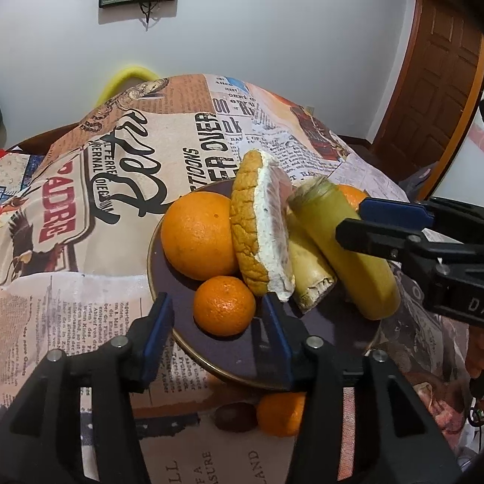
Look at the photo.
The segment joining the mandarin located at (222, 301) and the long yellow-green fruit located at (318, 204) has a length of three inches.
